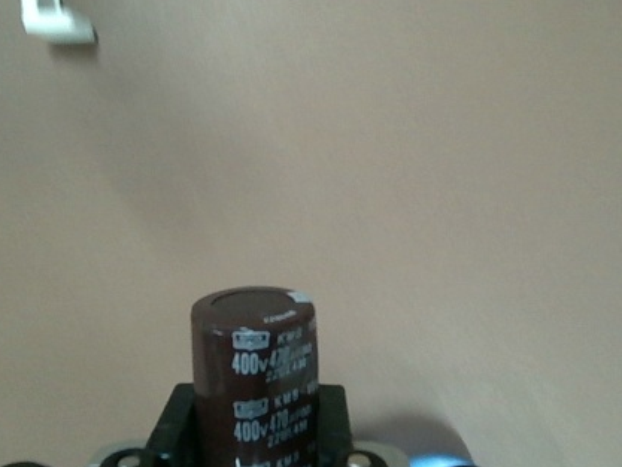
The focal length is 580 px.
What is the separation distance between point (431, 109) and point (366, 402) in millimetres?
159

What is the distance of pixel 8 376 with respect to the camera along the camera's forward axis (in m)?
0.31

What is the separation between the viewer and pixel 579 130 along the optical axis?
0.31 m

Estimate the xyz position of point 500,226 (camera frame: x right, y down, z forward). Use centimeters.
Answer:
(10.0, -0.4, 30.8)

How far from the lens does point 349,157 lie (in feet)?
1.00

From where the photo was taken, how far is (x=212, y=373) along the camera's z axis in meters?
0.13

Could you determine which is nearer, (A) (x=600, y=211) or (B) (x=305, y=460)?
(B) (x=305, y=460)

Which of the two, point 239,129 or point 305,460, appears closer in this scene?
point 305,460

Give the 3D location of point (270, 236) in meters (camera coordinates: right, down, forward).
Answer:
(-0.021, 0.001, 0.306)

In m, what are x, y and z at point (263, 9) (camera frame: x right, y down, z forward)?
(-0.025, -0.117, 0.297)

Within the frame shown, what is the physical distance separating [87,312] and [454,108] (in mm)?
222

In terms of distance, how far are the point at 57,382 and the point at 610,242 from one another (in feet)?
1.00

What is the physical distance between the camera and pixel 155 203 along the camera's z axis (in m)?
0.30

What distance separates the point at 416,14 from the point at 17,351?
278 millimetres

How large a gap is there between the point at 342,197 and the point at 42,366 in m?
0.18

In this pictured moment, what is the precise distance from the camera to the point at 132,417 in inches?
12.22

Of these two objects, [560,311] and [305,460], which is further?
[560,311]

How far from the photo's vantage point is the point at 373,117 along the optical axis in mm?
303

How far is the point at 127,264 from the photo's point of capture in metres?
0.30

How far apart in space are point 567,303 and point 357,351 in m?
0.12

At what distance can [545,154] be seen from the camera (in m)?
0.31
